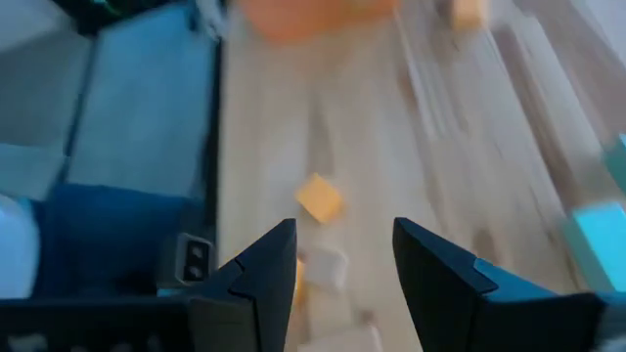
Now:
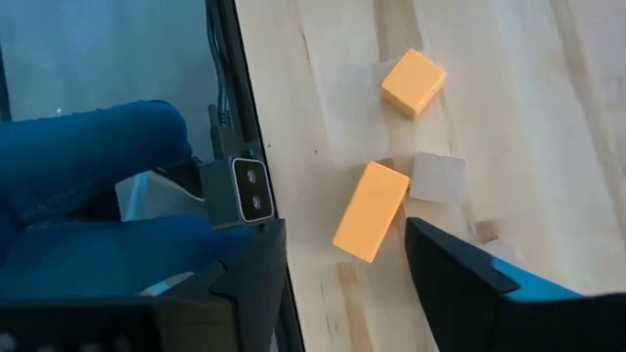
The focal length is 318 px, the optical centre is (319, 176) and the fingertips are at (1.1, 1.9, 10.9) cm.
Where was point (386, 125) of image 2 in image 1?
[303, 227]
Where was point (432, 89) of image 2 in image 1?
[331, 206]
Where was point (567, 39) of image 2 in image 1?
[430, 181]
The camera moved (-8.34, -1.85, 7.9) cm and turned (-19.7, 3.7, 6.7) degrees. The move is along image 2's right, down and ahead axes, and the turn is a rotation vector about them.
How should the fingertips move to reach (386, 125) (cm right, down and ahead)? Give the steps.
Same point in image 1: (303, 227)
Lens distortion: small
Corrected for the turn = (303, 227) rotated by (19.7, -3.7, -6.7) degrees = (282, 120)
Shift in x = 282 - 386 = -104 px
Pixels from centre = 282 - 319 = -37 px
Depth = (focal length * move right - pixels from centre * move ahead) / shift = (318 * (-8.34) - (-37) * 7.9) / (-104) = (-2652.12 - (-292.3)) / (-104) = -2359.82 / (-104) = 22.7 cm
Right of the camera = (x - centre x) * depth / focal length = (386 - 319) * 22.7 / 318 = 4.8 cm
Down from the camera = (y - centre y) * depth / focal length = (125 - 176) * 22.7 / 318 = -3.6 cm
Offset = (right, down, depth) - fingertips = (4.8, -3.6, 22.7) - (1.1, 1.9, 10.9) = (3.7, -5.5, 11.8) cm
If I closed now, would that point be between the fingertips? no
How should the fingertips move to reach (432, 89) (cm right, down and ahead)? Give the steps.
Same point in image 1: (331, 206)
Lens distortion: small
Corrected for the turn = (331, 206) rotated by (19.7, -3.7, -6.7) degrees = (307, 95)
Shift in x = 307 - 432 = -125 px
Pixels from centre = 307 - 319 = -12 px
Depth = (focal length * move right - pixels from centre * move ahead) / shift = (318 * (-8.34) - (-12) * 7.9) / (-125) = (-2652.12 - (-94.8)) / (-125) = -2557.32 / (-125) = 20.5 cm
Right of the camera = (x - centre x) * depth / focal length = (432 - 319) * 20.5 / 318 = 7.3 cm
Down from the camera = (y - centre y) * depth / focal length = (89 - 176) * 20.5 / 318 = -5.6 cm
Offset = (right, down, depth) - fingertips = (7.3, -5.6, 20.5) - (1.1, 1.9, 10.9) = (6.2, -7.5, 9.6) cm
If I closed now, would that point be between the fingertips? no
